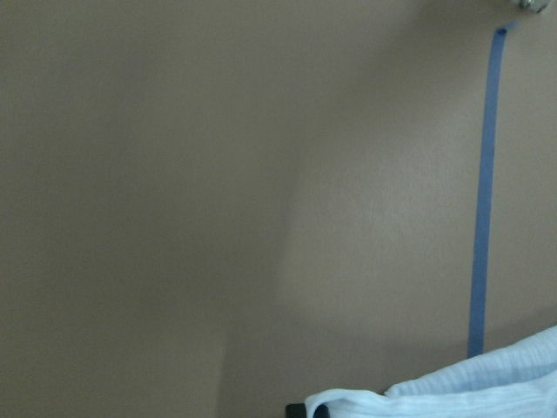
Q1. So which is further, pixel (419, 245) or pixel (249, 344)?
A1. Pixel (419, 245)

Q2. What distance is pixel (104, 381) from the camera at in inches?
A2. 7.7 in

Q3. From this vantage point, how far off is pixel (224, 50) in inches?
A3. 10.5 in

Q4. How far do you reckon pixel (502, 290) is from pixel (249, 344) in inches?
A4. 6.4 in

Q5. Could you estimate how far pixel (279, 73) is from the camera in inches?
A5. 10.6 in

